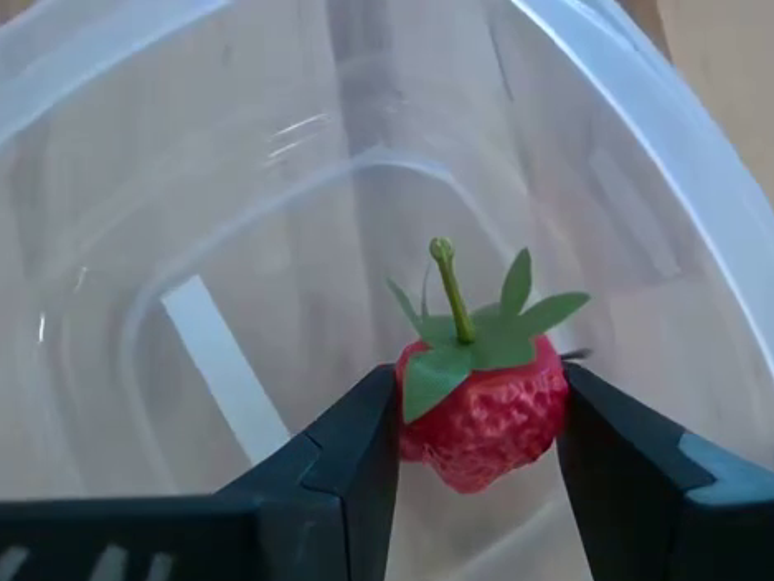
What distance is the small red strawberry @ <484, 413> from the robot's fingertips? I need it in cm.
2.0 cm
